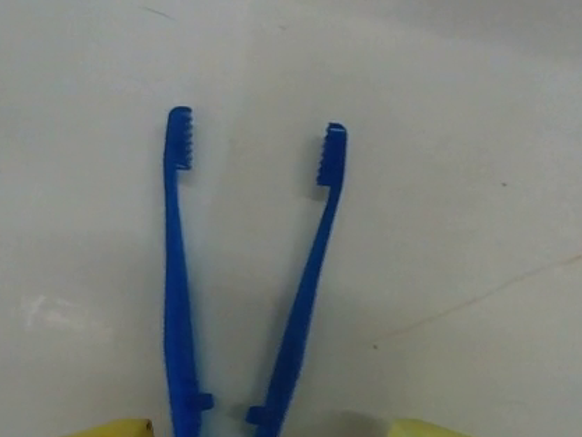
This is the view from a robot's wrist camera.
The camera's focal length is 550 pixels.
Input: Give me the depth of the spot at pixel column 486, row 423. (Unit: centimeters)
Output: Close to 10.0 centimeters.
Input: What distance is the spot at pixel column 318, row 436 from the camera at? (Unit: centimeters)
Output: Depth: 10.1 centimeters.
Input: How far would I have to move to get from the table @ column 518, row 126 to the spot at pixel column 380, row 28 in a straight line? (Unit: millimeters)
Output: Just about 27 millimeters.
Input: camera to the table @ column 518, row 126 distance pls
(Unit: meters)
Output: Approximately 0.091 meters.
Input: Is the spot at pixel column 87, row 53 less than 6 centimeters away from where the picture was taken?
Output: no
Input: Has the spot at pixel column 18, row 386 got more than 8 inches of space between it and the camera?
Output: no
